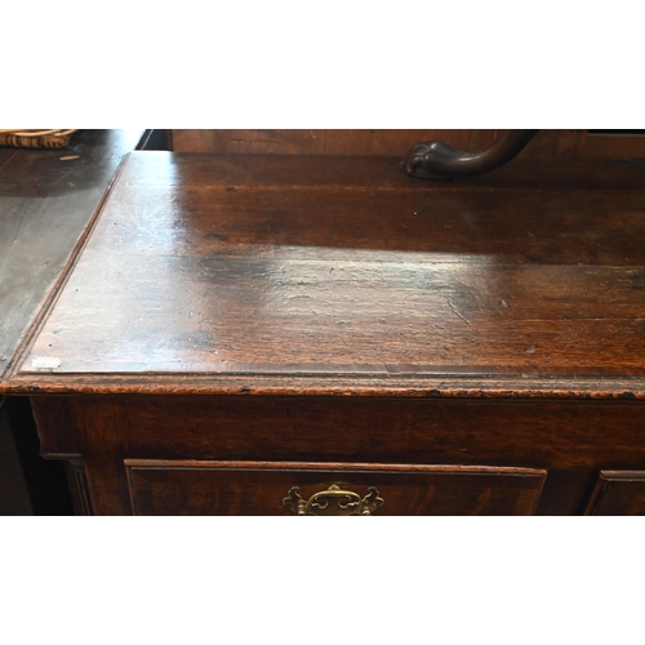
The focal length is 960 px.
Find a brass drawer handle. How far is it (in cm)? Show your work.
Location: (333, 502)
Endpoints: (283, 502), (385, 502)
Span in pixels = 385 - 283 = 102 px
Physical span ≈ 11.2 cm
Depth = focal length * physical span / span in pixels = 960 * 11.2 / 102 = 105.4 cm
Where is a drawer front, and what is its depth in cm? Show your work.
Location: (327, 490)
Endpoints: (129, 486), (539, 490)
Span in pixels = sqrt((539 - 129)^2 + (490 - 486)^2) = 410 px
Physical span ≈ 44.3 cm
Depth = focal length * physical span / span in pixels = 960 * 44.3 / 410 = 103.7 cm
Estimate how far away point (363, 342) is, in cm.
98.7
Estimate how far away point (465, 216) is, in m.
1.22
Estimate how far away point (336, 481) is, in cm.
103.5
